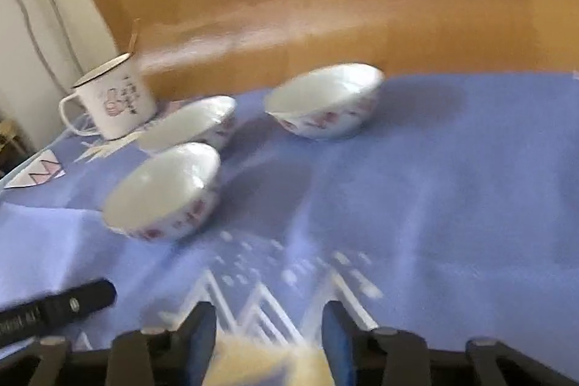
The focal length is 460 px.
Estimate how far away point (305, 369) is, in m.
0.196
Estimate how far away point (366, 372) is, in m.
0.085
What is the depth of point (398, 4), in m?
0.418
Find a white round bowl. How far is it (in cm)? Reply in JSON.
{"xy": [321, 111], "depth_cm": 31.1}
